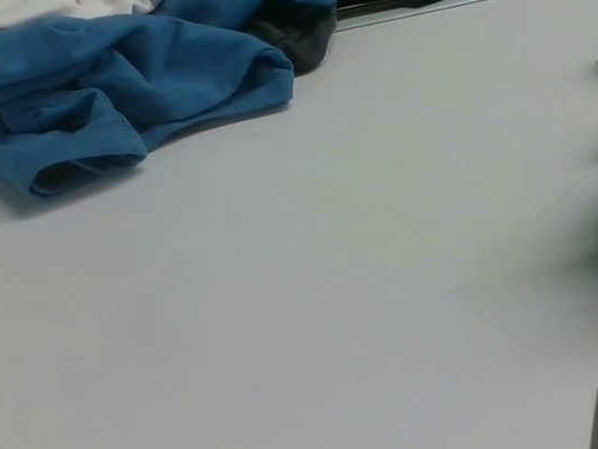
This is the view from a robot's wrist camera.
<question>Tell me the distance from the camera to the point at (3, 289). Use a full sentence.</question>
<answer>Along the camera's viewing axis, the point at (3, 289) is 40cm out.</answer>
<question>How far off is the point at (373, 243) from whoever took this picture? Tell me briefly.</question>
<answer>From the lens, the point at (373, 243) is about 39cm away.</answer>
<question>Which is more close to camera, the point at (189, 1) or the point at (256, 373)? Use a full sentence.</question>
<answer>Between the point at (189, 1) and the point at (256, 373), the lens is nearest to the point at (256, 373).</answer>
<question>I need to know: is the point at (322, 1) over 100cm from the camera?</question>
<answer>No.</answer>
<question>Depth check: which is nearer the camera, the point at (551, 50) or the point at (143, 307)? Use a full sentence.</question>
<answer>Comparing how far the point at (551, 50) and the point at (143, 307) are from the camera, the nearer is the point at (143, 307).</answer>
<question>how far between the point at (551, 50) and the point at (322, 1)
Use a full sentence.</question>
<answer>The estimated distance from the point at (322, 1) to the point at (551, 50) is 12cm.</answer>
